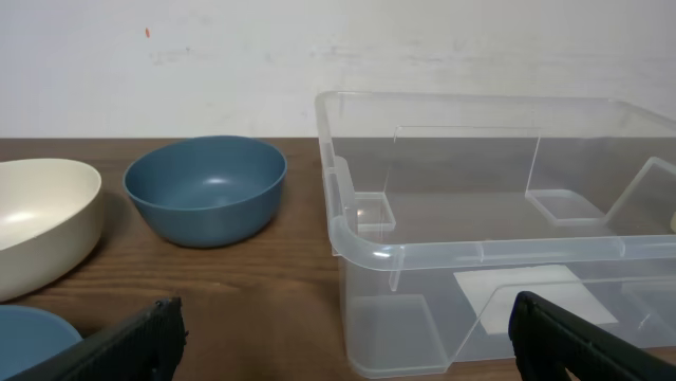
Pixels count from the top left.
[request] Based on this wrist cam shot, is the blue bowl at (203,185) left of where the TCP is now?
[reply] yes
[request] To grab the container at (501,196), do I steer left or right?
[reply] right
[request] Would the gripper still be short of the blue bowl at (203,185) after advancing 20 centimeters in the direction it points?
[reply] yes
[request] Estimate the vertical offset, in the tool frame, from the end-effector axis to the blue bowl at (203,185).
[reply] down by 11 centimeters
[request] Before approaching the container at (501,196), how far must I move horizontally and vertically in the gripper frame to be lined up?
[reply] right by 22 centimeters, then down by 14 centimeters
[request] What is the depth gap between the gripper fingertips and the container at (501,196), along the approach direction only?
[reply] around 34 centimeters
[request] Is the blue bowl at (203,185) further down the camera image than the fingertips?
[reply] no
